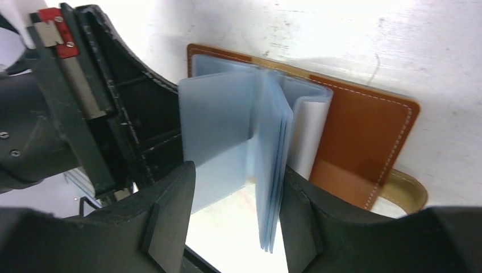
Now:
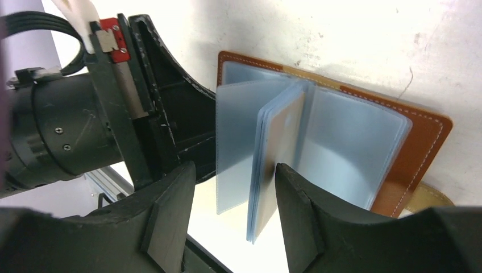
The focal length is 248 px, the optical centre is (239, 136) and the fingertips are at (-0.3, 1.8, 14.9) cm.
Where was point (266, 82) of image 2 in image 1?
[233, 74]
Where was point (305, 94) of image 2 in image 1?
[275, 85]
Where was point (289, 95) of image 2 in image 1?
[259, 87]
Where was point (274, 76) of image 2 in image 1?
[243, 68]
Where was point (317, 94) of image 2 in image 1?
[286, 84]
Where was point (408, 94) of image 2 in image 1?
[376, 80]
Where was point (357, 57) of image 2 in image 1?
[324, 45]
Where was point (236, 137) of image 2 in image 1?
[205, 133]
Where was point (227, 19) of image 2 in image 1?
[194, 10]
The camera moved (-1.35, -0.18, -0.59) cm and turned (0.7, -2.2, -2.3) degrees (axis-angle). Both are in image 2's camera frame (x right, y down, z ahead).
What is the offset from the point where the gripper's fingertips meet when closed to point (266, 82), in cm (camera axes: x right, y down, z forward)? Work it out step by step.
Same point in image 1: (233, 74)
Lens distortion: small
With the camera's turn undone = (233, 74) rotated by (-0.7, 2.2, 2.3) degrees = (245, 77)
Parallax in x = 245 - 266 = -21 px
Pixels from centre = 245 - 239 = 6 px
Depth = (focal length * move right - pixels from centre * move ahead) / parallax = (248 * (-1.35) - 6 * (-0.59)) / (-21) = (-334.8 - (-3.54)) / (-21) = -331.26 / (-21) = 15.8 cm
Right of the camera = (x - centre x) * depth / focal length = (266 - 239) * 15.8 / 248 = 1.7 cm
Down from the camera = (y - centre y) * depth / focal length = (82 - 136) * 15.8 / 248 = -3.4 cm
Offset = (right, down, depth) - fingertips = (1.7, -3.4, 15.8) - (-0.3, 1.8, 14.9) = (2.0, -5.2, 0.9) cm
Between the fingers? no
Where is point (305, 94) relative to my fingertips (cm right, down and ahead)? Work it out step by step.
Same point in image 1: (275, 85)
Lens distortion: small
With the camera's turn undone = (275, 85) rotated by (-0.7, 2.2, 2.3) degrees = (287, 90)
Parallax in x = 287 - 305 = -18 px
Pixels from centre = 287 - 239 = 48 px
Depth = (focal length * move right - pixels from centre * move ahead) / parallax = (248 * (-1.35) - 48 * (-0.59)) / (-18) = (-334.8 - (-28.32)) / (-18) = -306.48 / (-18) = 17.0 cm
Right of the camera = (x - centre x) * depth / focal length = (305 - 239) * 17.0 / 248 = 4.5 cm
Down from the camera = (y - centre y) * depth / focal length = (94 - 136) * 17.0 / 248 = -2.9 cm
Offset = (right, down, depth) - fingertips = (4.5, -2.9, 17.0) - (-0.3, 1.8, 14.9) = (4.8, -4.7, 2.1) cm
Between the fingers? no
